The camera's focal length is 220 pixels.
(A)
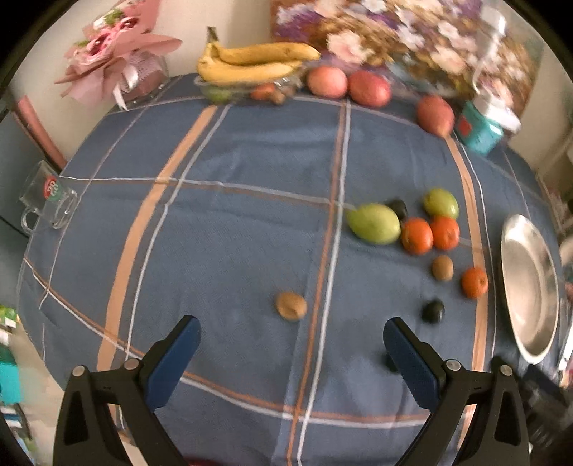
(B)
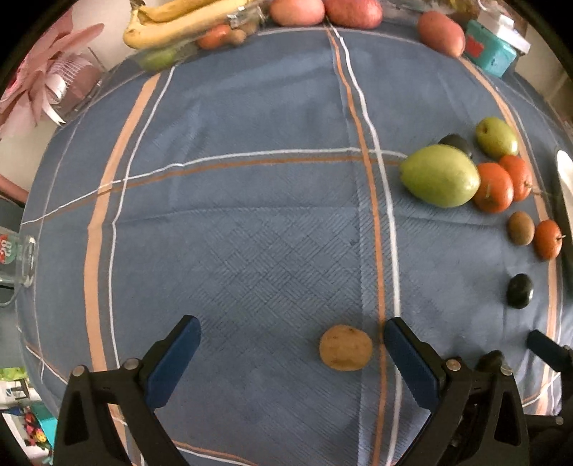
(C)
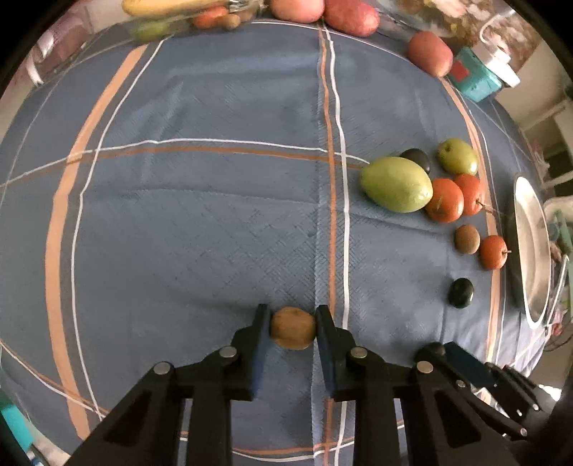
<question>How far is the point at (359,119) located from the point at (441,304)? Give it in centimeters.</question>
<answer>It comes to 16.9 centimeters.</answer>
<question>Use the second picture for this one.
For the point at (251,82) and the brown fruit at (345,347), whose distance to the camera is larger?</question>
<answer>It's the point at (251,82).</answer>
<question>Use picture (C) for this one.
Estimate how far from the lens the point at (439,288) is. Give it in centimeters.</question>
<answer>The camera is 14.9 centimeters from the point at (439,288).</answer>
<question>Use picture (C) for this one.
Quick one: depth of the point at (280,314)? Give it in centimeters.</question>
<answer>The camera is 11.7 centimeters from the point at (280,314).</answer>
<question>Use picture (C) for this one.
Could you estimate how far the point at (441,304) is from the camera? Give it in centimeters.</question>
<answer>It's about 14.8 centimeters away.</answer>
